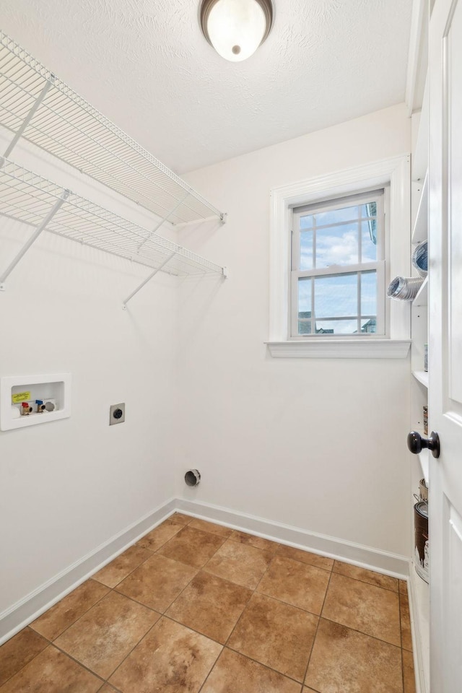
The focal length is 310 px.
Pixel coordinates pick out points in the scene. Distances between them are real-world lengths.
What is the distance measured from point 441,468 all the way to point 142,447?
175 cm

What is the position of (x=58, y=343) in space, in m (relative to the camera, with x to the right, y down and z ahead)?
(-0.85, -0.02, 1.53)

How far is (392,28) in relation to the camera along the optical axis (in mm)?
1257

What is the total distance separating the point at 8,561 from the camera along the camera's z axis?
51.6 inches

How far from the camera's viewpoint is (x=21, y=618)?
133 cm

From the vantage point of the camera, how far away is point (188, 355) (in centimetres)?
229

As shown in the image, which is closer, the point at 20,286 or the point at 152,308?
the point at 20,286

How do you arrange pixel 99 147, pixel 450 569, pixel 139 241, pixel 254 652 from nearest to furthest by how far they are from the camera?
pixel 450 569 < pixel 254 652 < pixel 99 147 < pixel 139 241

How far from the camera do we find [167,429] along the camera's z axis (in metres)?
2.27

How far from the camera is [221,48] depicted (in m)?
1.24

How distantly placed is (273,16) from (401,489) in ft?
7.15

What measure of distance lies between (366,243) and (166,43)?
1.37 metres

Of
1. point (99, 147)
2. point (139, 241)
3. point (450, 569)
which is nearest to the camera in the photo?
point (450, 569)

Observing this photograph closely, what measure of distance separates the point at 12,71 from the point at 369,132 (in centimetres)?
175

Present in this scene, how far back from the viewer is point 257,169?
204 cm

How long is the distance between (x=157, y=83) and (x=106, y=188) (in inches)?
23.7

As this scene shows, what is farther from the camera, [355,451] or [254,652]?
[355,451]

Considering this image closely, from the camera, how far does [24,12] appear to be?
1170mm

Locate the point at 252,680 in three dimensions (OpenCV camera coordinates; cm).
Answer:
(8, 120, 112)

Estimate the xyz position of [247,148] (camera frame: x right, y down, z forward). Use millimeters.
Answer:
(110, -1282, 2021)

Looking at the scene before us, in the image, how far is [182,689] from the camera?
109cm

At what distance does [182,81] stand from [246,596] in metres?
2.48

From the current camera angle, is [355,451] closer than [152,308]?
Yes
